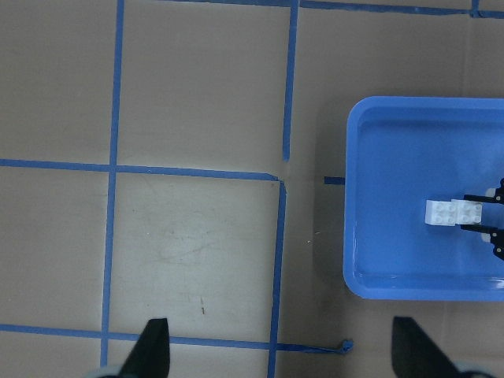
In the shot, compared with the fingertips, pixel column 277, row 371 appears lower.
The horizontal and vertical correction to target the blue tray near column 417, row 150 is 211 mm to the right and 74 mm up.
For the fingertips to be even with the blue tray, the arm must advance 357 mm.
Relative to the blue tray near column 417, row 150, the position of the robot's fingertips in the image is lower.
